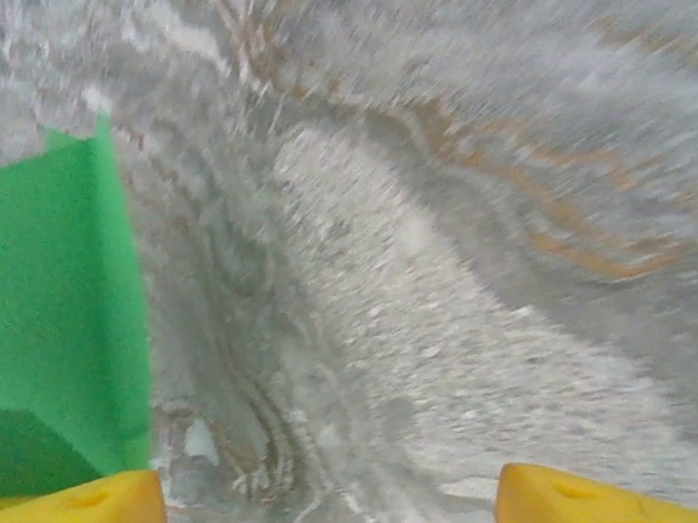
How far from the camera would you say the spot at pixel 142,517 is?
8.2 cm from the camera.
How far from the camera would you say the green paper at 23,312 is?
16.3 cm from the camera.
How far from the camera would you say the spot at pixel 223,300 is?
21.9 cm from the camera.
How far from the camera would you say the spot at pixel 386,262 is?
17.4 cm from the camera.
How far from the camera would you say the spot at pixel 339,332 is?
18.4 cm from the camera.
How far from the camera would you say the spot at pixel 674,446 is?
12.6 cm from the camera.
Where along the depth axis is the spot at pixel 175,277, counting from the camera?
Maybe 23.8 cm.
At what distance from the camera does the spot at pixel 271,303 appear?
Roughly 20.3 cm.
